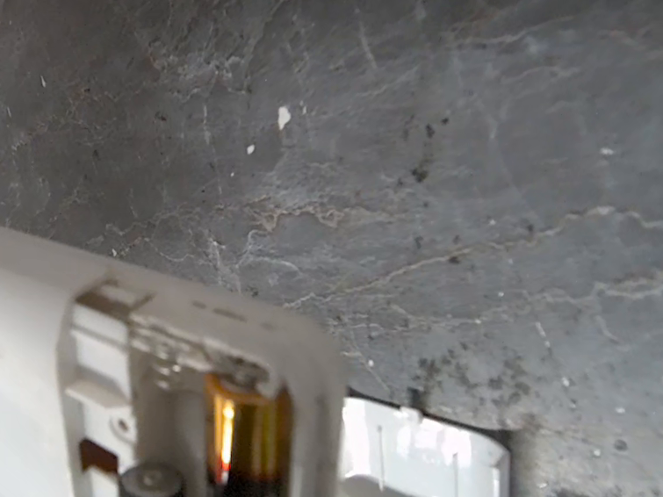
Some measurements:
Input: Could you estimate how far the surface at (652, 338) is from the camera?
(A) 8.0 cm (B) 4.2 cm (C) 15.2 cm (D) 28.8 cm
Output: (C)
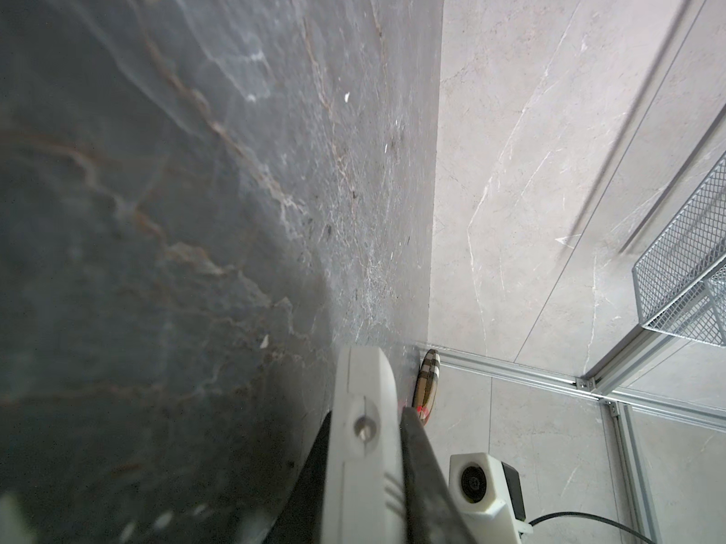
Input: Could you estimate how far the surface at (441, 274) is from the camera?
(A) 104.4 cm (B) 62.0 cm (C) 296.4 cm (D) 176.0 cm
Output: (B)
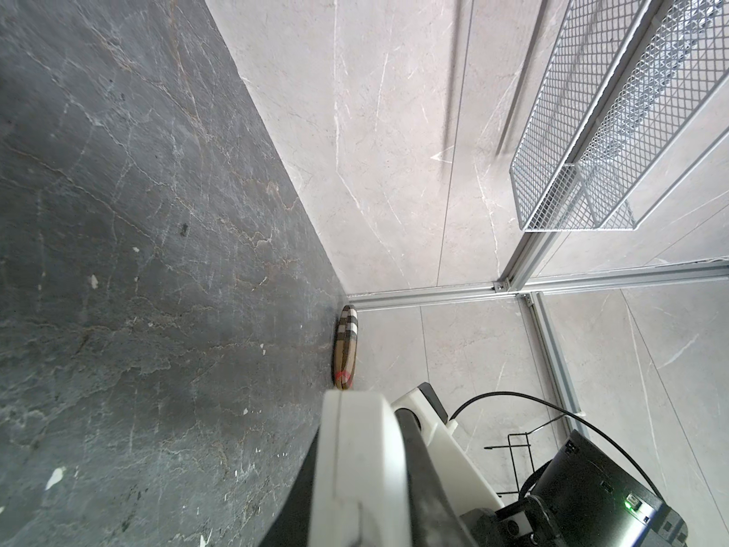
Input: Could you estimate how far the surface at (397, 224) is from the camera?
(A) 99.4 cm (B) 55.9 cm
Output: (B)
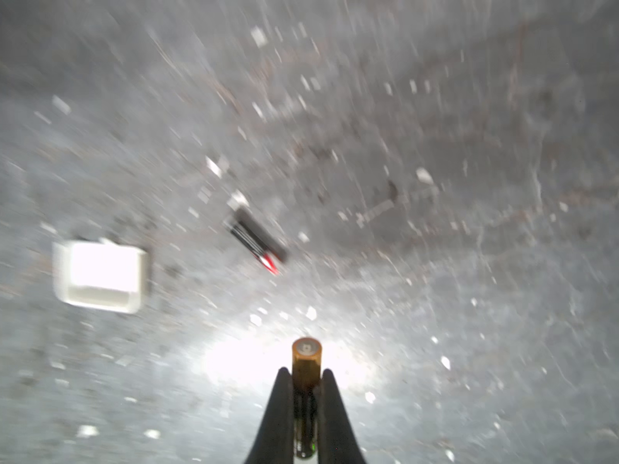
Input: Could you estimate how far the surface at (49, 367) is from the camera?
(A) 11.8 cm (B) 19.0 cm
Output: (B)
